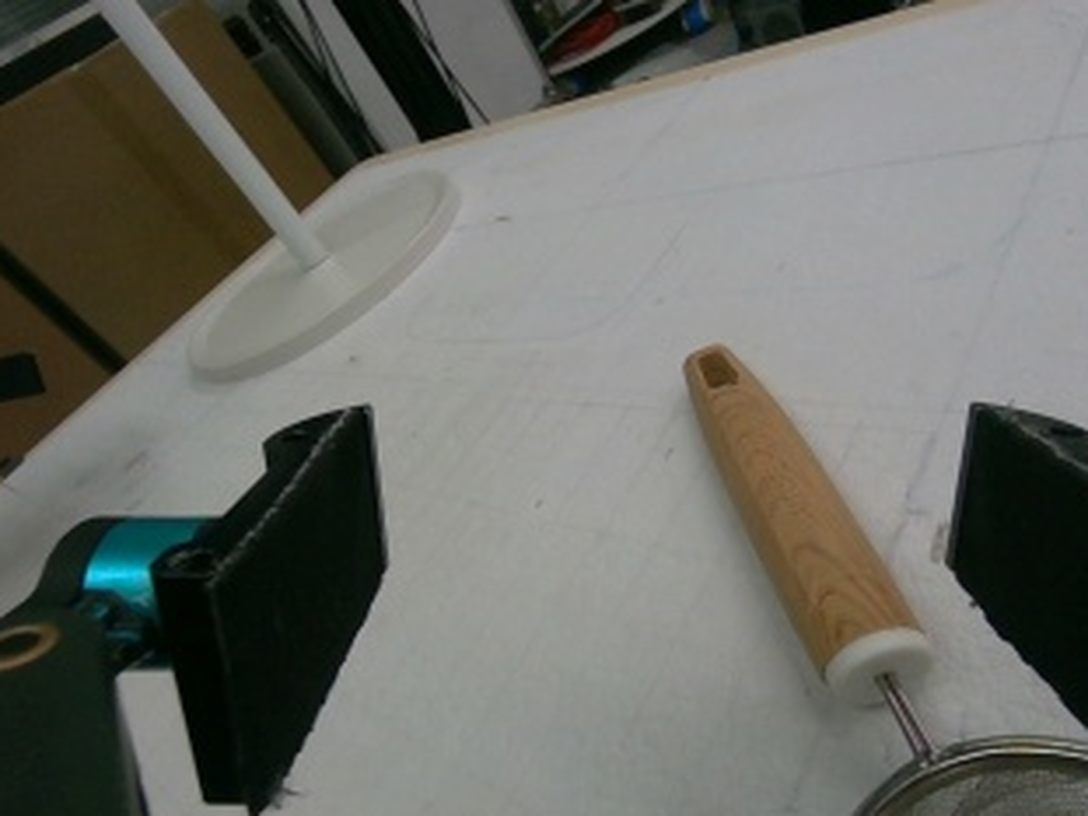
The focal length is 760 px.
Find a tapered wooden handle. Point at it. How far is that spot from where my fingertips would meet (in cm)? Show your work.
Where the fingertips would meet: pixel (646, 477), depth ≈ 11.2 cm
Tapered wooden handle: pixel (848, 607), depth ≈ 14.6 cm
Forward = object depth - fingertip depth = 14.6 - 11.2 = 3.4 cm
Right of the fingertips ≈ 4.1 cm
Down from the fingertips ≈ 2.8 cm
Straight-line distance = √(forward² + right² + down²) = √(3.4² + 4.1² + 2.8²) = 6.0 cm
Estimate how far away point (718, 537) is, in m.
0.198
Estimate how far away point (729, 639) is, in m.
0.176
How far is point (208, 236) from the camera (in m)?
1.930
